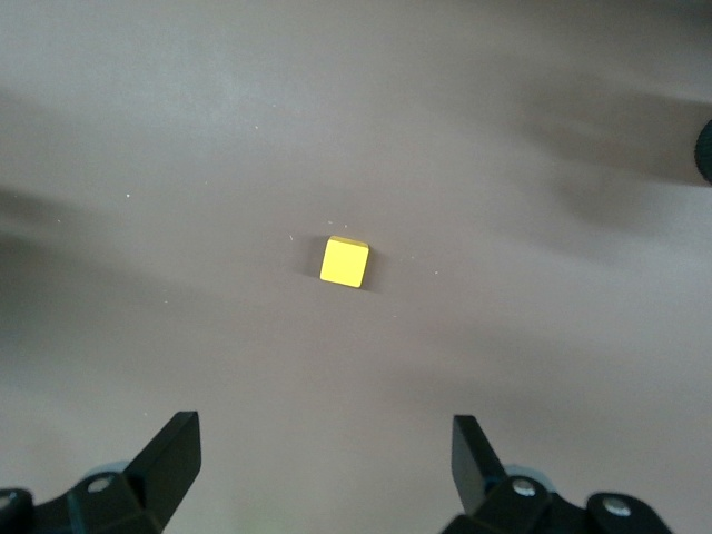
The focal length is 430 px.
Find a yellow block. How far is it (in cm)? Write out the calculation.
Position in the image: (347, 255)
Opposite edges: (340, 282), (349, 239)
Apparent size = √((349 − 340)² + (282 − 239)²) = 44 px
Physical size ≈ 5.3 cm
Distance from the camera = focal length × physical size / apparent size = 430 × 5.3 / 44 = 51.8 cm
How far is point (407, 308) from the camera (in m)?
0.571
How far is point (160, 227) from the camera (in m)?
0.563
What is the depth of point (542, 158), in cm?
53.1
